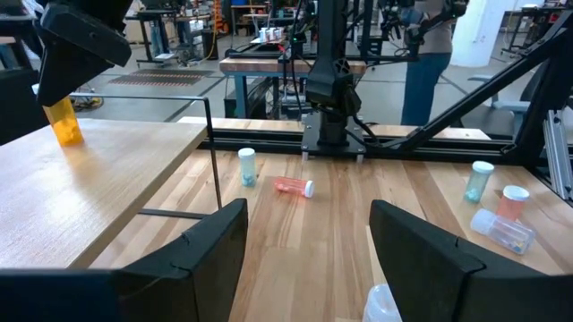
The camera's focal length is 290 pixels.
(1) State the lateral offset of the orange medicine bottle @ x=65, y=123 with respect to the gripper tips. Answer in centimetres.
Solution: 24.0 centimetres to the left
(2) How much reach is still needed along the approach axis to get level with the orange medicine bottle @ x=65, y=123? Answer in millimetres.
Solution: 194 millimetres
